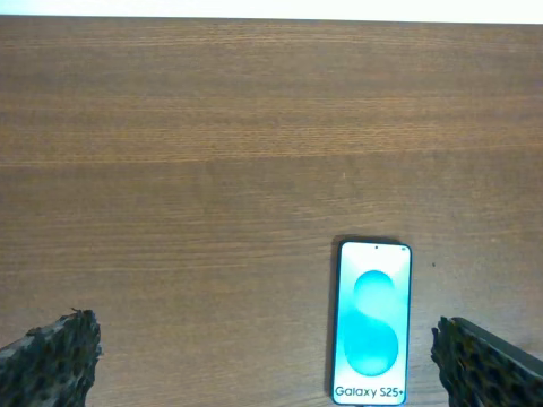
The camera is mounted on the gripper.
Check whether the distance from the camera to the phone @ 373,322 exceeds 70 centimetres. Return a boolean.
False
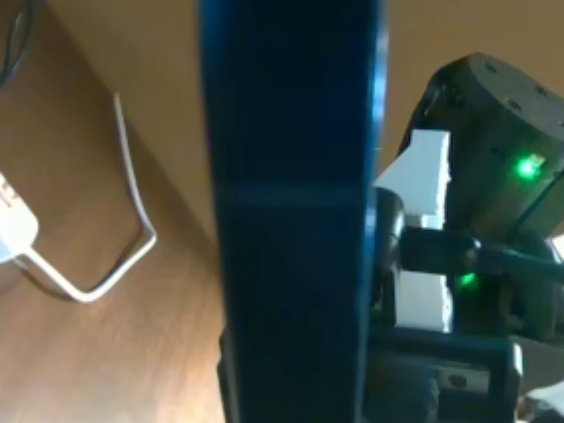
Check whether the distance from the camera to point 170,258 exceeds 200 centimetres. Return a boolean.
False
